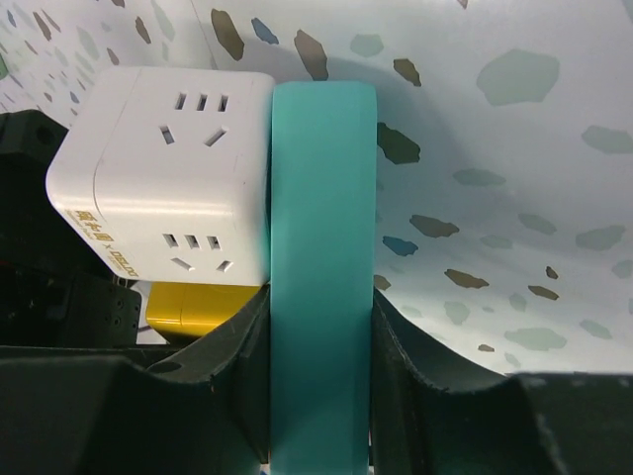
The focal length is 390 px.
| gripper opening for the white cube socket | 0.06 m |
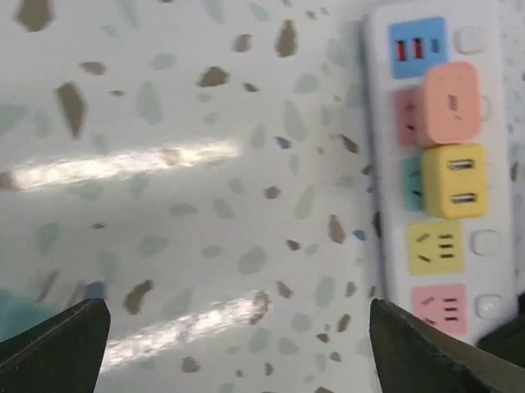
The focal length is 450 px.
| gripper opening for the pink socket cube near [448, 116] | 0.03 m |
